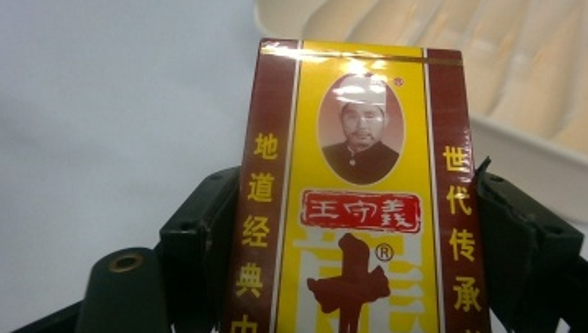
Camera-to-packet @ 362,218 range (mm)?
Answer: 72
Need the camera-distance difference: the tray @ 544,79 minus the surface at 321,225. Measure in mm.
Answer: 147
hey which is further back, the surface at 255,194 or the surface at 565,161
Answer: surface at 565,161
The surface at 439,17 — depth (mm)?
Answer: 205
In this photo, does the surface at 383,260 lie less than 88 millimeters from the point the shot was taken from? (yes/no)
Answer: Yes.
i need the depth for the surface at 409,253
Measure in mm.
Answer: 69
Please report the distance between the lens and the surface at 429,20. Measure in mm.
Answer: 203
